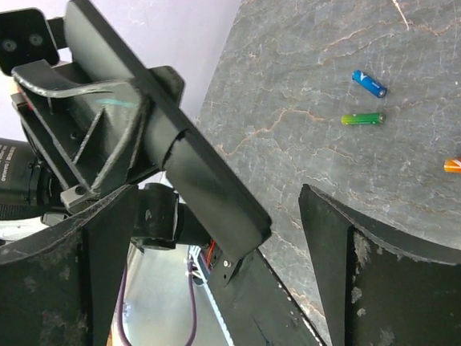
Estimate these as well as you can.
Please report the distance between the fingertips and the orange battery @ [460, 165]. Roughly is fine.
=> Estimated at 0.18 meters.
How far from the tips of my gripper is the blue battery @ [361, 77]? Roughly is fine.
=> About 0.23 meters straight-line.
